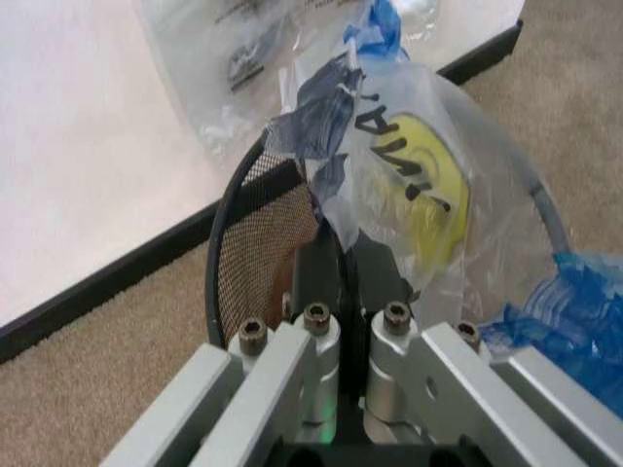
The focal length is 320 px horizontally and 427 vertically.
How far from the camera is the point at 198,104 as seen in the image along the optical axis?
298 millimetres

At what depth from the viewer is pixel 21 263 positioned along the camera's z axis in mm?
389

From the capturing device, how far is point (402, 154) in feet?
0.650

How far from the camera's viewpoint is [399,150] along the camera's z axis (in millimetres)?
199

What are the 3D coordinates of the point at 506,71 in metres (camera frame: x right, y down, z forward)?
(0.411, -0.259, 0.656)

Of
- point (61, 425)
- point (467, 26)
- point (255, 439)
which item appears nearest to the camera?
point (255, 439)

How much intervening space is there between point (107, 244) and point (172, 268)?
100 mm

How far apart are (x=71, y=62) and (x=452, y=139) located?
341mm

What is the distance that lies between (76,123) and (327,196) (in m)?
0.333

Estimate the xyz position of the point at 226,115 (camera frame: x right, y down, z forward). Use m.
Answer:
(-0.086, -0.093, 0.323)

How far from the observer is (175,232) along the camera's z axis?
19.19 inches

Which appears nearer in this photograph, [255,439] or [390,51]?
[255,439]

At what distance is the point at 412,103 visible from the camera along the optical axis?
0.206 m

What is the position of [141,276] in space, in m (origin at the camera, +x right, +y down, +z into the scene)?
(-0.269, 0.048, 0.502)

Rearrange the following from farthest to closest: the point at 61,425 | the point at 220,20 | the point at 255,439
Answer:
the point at 61,425, the point at 220,20, the point at 255,439

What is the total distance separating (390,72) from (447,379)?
180 millimetres

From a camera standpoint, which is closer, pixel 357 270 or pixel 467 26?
pixel 357 270

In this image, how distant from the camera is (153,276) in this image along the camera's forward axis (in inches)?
20.03

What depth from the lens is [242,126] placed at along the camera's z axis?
34.2 centimetres

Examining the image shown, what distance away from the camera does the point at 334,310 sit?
9.9cm

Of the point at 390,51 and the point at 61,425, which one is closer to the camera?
the point at 390,51

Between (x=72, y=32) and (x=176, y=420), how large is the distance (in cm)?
33.5

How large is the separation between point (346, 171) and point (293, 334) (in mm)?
63
